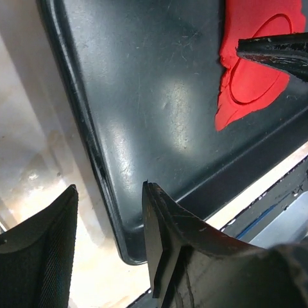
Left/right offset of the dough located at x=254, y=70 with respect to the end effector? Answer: right 0.105 meters
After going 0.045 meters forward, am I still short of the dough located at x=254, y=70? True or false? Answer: true
